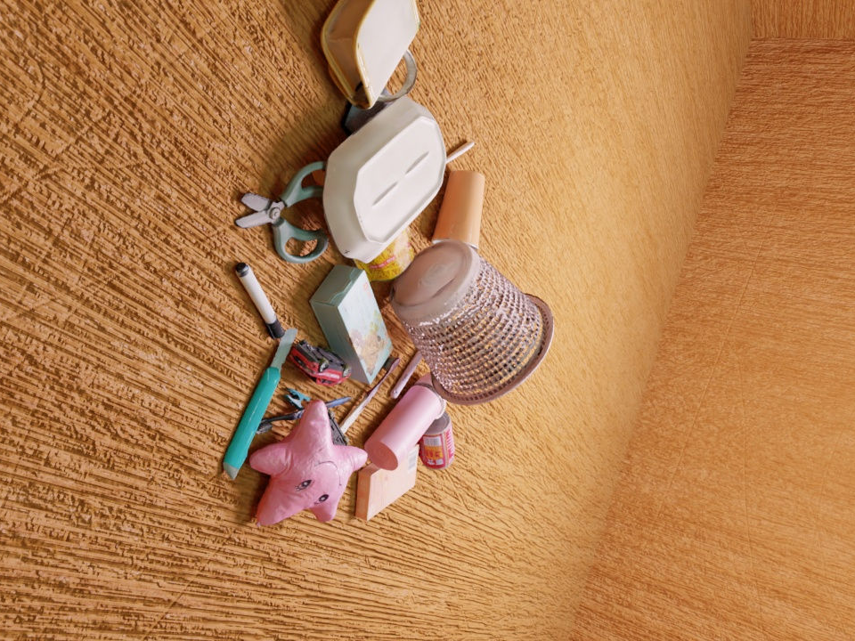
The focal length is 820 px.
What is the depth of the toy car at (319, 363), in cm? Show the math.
Edge pixels: (294, 342), (342, 382)
Real size parallel to the image plane ≈ 8.4 cm
Size in the image = √((342 − 294)² + (382 − 342)²) = 62 px
Distance = focal length × real size / size in the image = 820 × 8.4 / 62 = 111.1 cm
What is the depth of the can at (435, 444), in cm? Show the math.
Edge pixels: (435, 420), (441, 469)
Real size parallel to the image plane ≈ 8.9 cm
Size in the image = √((441 − 435)² + (469 − 420)²) = 49 px
Distance = focal length × real size / size in the image = 820 × 8.9 / 49 = 148.9 cm
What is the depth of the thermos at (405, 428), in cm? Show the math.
Edge pixels: (434, 389), (371, 463)
Real size parallel to the image plane ≈ 16.2 cm
Size in the image = √((434 − 371)² + (463 − 389)²) = 97 px
Distance = focal length × real size / size in the image = 820 × 16.2 / 97 = 136.9 cm
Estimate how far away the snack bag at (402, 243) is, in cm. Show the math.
Edge pixels: (347, 107), (398, 274)
Real size parallel to the image plane ≈ 24.0 cm
Size in the image = √((398 − 347)² + (274 − 107)²) = 175 px
Distance = focal length × real size / size in the image = 820 × 24.0 / 175 = 112.5 cm
